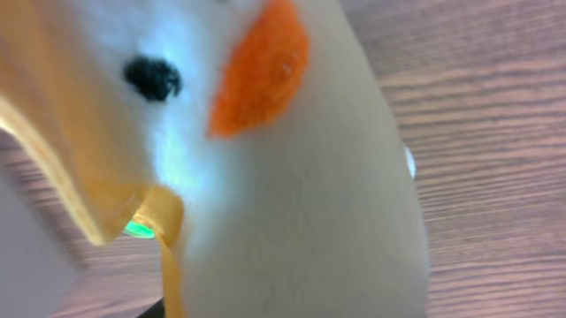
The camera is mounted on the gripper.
lens-to-spot at pixel [486, 70] distance	7 inches
the spot at pixel [436, 230]/the spot at pixel [84, 292] farther from lens	the spot at pixel [84, 292]
the spot at pixel [465, 276] observed depth	10 inches
distance from camera to the spot at pixel [453, 265]	9 inches
the spot at pixel [427, 170] camera depth	8 inches
the spot at pixel [527, 140] distance from viewpoint	7 inches
